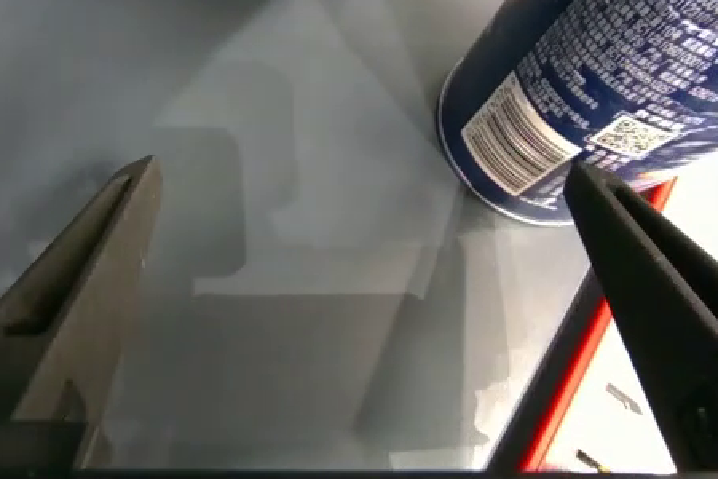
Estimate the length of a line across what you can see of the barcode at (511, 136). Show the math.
True span ≈ 2.4 cm
Edges: (483, 104), (545, 175)
Span in the image = √((545 - 483)² + (175 - 104)²) = 94 px
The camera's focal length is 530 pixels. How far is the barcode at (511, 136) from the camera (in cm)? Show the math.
Depth = focal length · true span / span in the image = 530 · 2.4 / 94 = 13.5 cm
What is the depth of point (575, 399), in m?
0.147
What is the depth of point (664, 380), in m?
0.091
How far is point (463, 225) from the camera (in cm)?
15.7
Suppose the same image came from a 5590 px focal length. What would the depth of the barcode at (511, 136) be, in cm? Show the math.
Depth = focal length · true span / span in the image = 5590 · 2.4 / 94 = 142.7 cm
